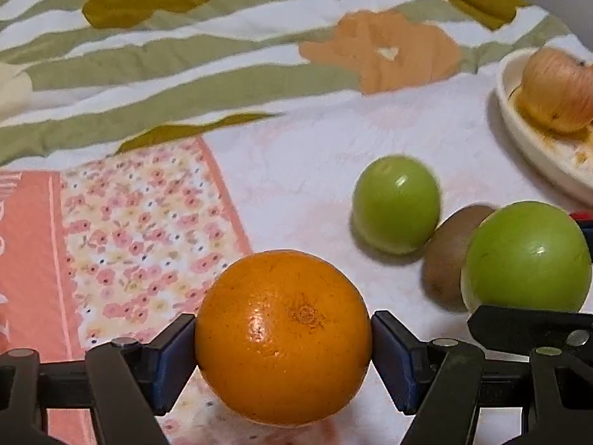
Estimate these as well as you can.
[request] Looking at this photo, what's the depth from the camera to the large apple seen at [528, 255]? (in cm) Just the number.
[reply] 14.9
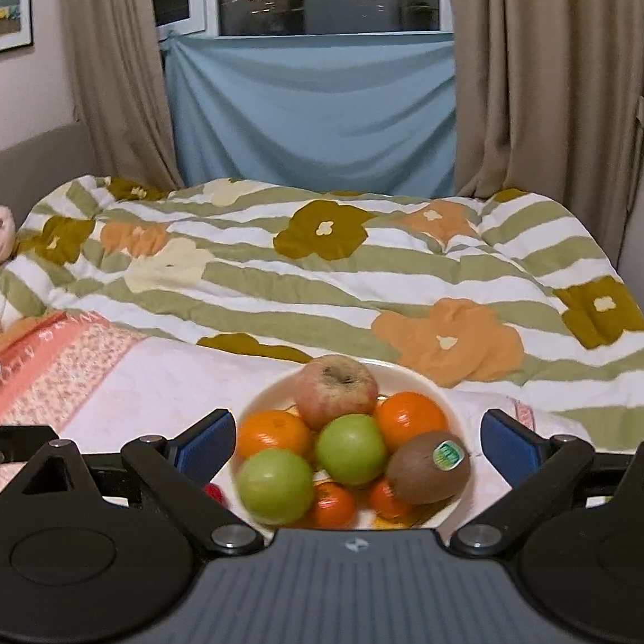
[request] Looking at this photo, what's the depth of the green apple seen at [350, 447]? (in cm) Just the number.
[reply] 27.6
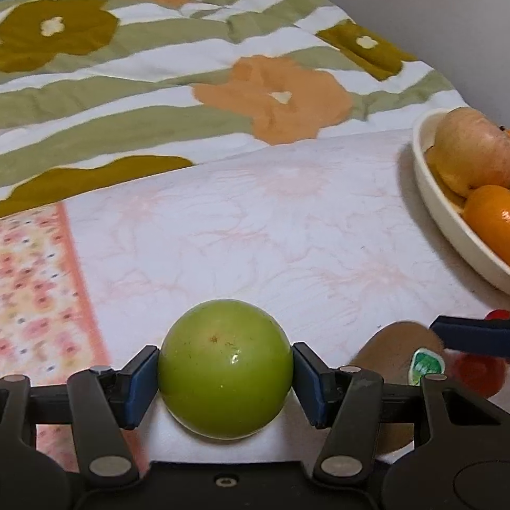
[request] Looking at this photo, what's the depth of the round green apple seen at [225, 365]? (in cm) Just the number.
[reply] 12.8
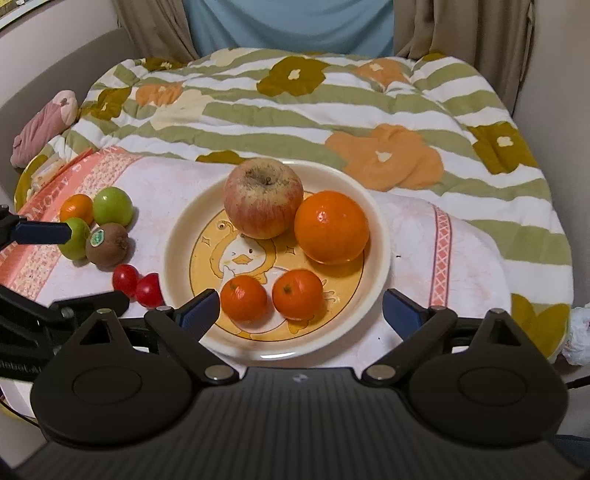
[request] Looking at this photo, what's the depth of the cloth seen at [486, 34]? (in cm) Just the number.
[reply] 71.1
